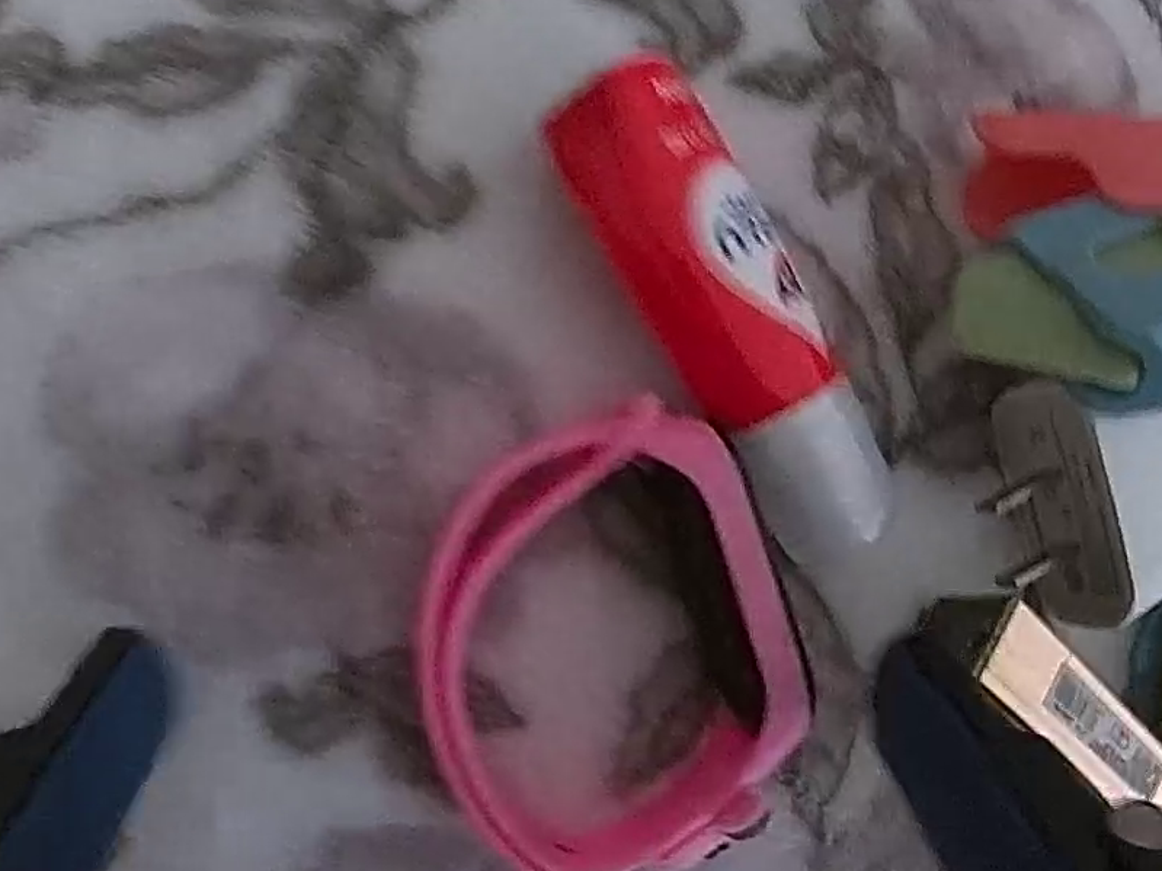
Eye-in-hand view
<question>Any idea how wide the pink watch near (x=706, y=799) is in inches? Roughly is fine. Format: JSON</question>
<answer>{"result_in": 2}</answer>
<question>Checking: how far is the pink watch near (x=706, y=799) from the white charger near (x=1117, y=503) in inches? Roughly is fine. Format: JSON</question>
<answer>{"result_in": 3}</answer>
